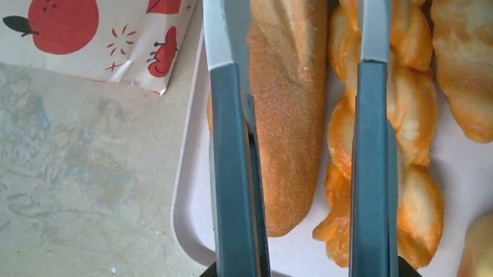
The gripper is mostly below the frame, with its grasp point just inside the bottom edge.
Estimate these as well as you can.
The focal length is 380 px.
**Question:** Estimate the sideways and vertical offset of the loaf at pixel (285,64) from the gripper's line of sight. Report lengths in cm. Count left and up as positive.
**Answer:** 1.3, 1.9

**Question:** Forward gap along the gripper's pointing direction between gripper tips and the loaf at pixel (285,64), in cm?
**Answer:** 13.1

